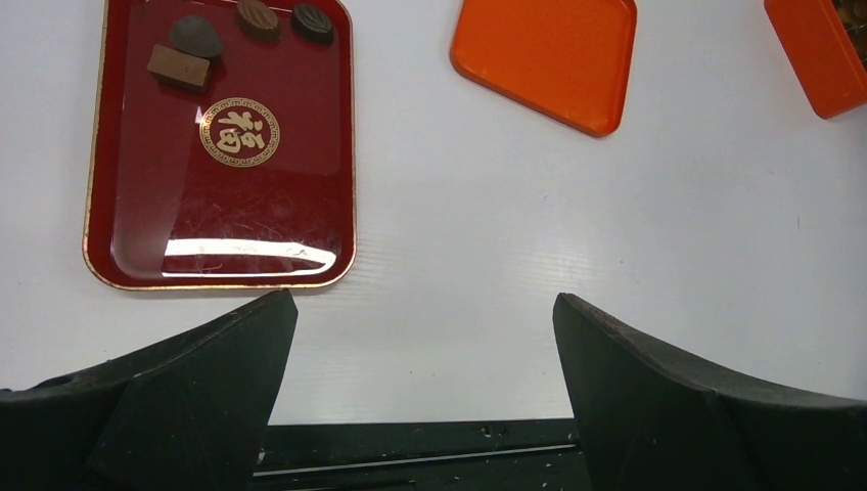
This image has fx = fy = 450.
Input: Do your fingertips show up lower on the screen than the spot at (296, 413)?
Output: Nope.
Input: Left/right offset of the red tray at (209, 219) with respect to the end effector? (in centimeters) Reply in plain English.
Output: The off-center distance of the red tray at (209, 219) from the gripper centerline is 15.9 centimeters to the left.
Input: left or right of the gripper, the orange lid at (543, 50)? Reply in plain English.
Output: From the hand's current position, the orange lid at (543, 50) is to the right.
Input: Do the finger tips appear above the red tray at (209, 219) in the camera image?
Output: Nope.
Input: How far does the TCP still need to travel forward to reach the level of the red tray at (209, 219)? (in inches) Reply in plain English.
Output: The fingertips would draw level with the red tray at (209, 219) after a forward move of 5.1 inches.
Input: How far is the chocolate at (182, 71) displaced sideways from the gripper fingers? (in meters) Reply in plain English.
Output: Centering the tool tip on the chocolate at (182, 71) calls for a sideways translation of 0.178 meters to the left.
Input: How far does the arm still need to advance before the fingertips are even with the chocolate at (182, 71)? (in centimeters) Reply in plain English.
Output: Along the tool axis, the chocolate at (182, 71) sits beyond the tool tip by 20.8 centimeters.
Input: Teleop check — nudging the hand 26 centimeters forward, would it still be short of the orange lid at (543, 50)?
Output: Yep
